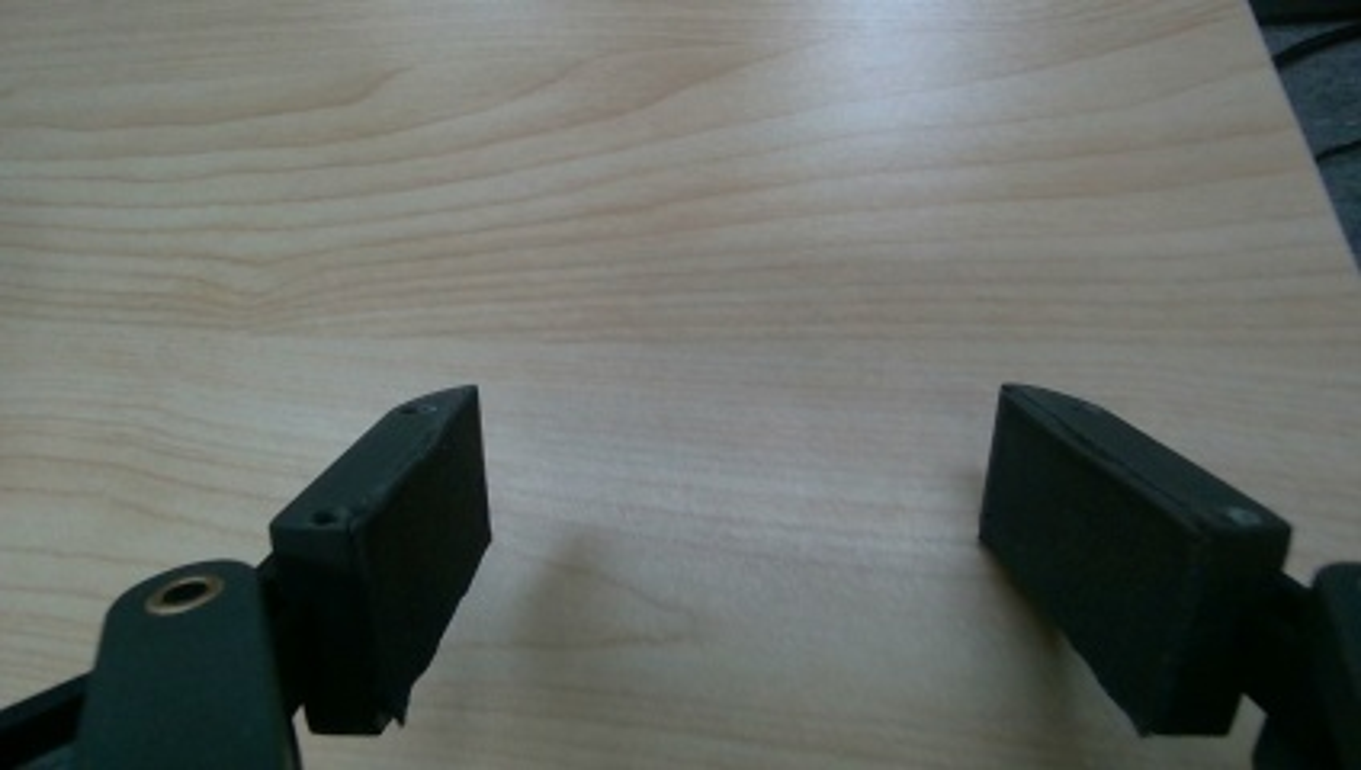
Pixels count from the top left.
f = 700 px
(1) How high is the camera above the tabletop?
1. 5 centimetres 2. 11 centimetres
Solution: 2
